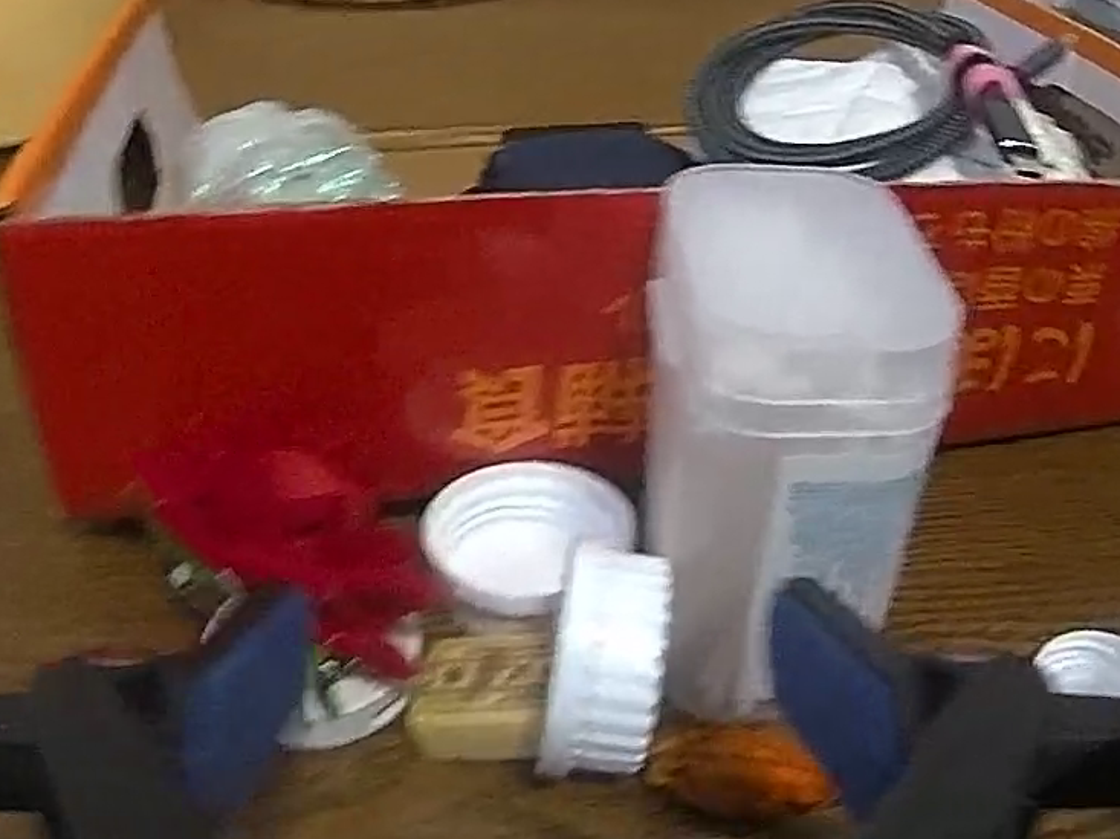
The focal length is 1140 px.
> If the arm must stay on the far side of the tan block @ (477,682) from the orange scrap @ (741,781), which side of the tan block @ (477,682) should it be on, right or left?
left
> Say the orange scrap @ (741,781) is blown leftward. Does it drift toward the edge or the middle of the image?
the middle
